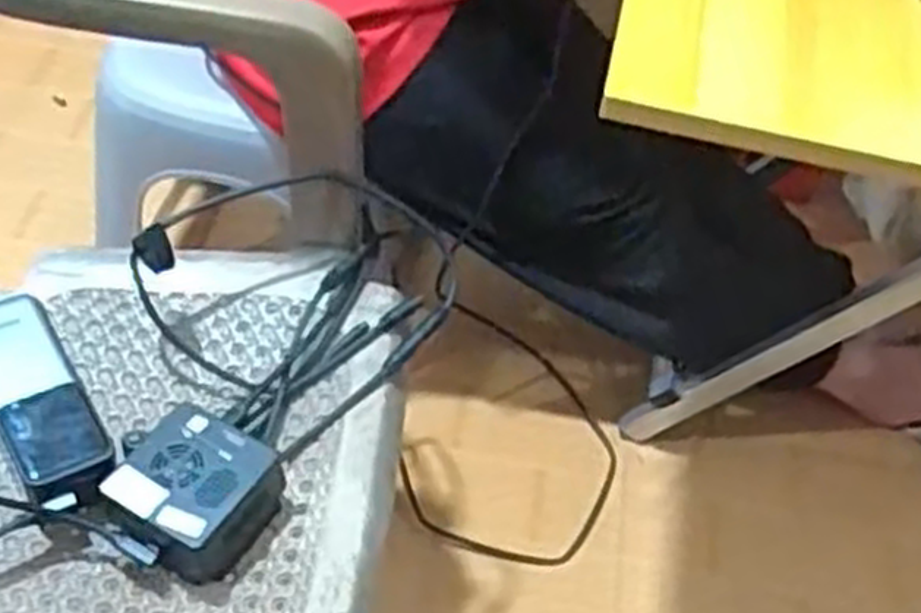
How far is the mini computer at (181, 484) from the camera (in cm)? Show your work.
Opposite edges: (262, 441), (159, 564)
Physical size ≈ 9.2 cm
Size in pixels = √((262 - 159)² + (564 - 441)²) = 160 px
Focal length ≈ 1100 px
Depth = focal length · physical size / size in pixels = 1100 · 9.2 / 160 = 63.2 cm
